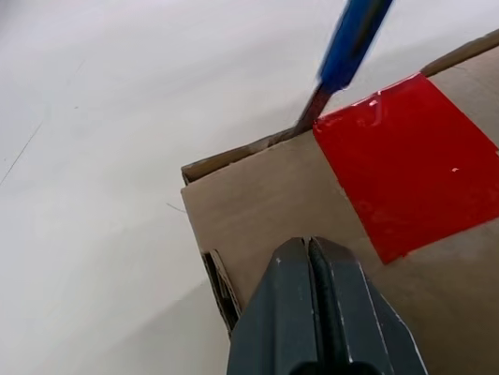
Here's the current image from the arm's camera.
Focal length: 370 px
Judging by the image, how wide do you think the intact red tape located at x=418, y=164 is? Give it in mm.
About 45 mm
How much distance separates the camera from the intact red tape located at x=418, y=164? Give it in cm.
About 10.9 cm
